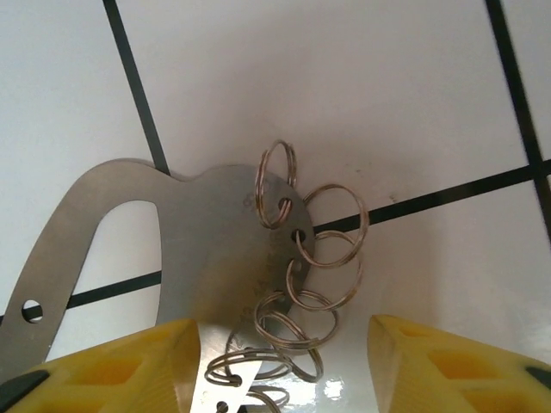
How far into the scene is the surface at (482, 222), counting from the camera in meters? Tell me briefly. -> The surface at (482, 222) sits about 0.091 metres away.
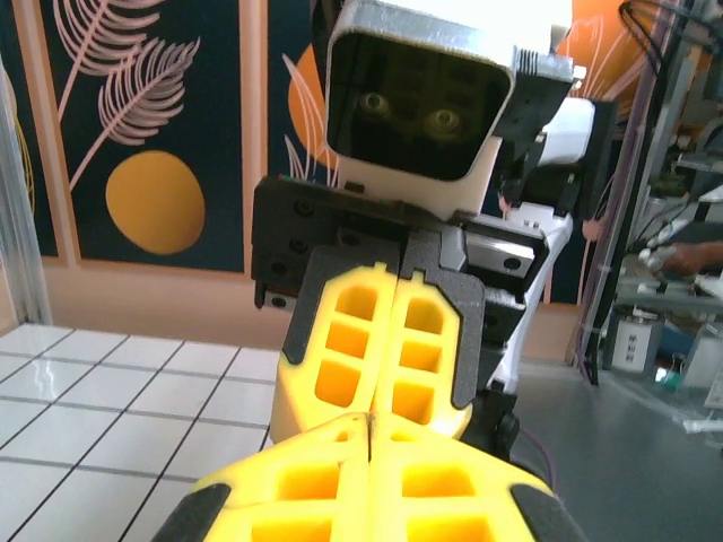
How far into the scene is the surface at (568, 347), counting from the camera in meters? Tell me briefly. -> The surface at (568, 347) sits about 0.794 metres away.
